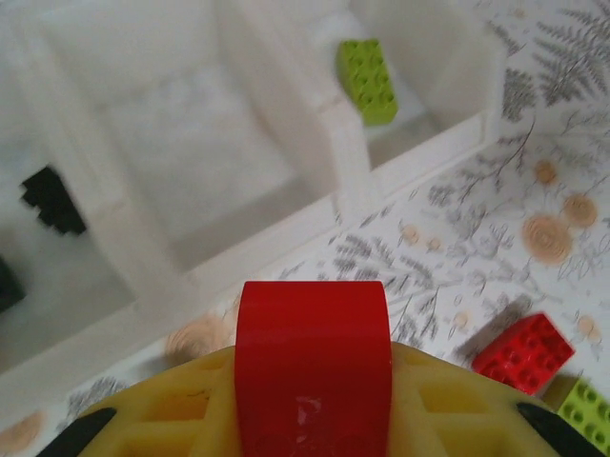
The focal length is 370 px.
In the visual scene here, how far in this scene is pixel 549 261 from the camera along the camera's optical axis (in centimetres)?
27.3

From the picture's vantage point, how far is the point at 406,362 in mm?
80

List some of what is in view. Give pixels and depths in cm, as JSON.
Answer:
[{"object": "tray", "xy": [336, 144], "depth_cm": 19.6}]

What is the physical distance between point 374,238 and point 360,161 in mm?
72

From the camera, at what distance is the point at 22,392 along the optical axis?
7.03 inches

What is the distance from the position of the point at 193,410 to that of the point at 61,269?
21.0 centimetres

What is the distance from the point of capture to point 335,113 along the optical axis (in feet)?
0.640

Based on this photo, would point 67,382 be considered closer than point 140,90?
Yes

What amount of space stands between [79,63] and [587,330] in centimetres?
38.0

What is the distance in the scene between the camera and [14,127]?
0.773ft

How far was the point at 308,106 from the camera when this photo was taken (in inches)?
7.71

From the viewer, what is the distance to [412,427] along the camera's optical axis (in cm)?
6.3

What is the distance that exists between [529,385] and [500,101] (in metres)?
0.182

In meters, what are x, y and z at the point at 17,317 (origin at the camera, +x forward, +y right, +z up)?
(0.219, -0.173, -0.053)

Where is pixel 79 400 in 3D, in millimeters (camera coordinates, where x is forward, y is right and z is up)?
(213, -133, -100)

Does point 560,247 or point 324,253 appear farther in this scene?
point 560,247

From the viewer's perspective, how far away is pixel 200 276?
0.196 m

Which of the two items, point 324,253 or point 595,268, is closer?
point 324,253
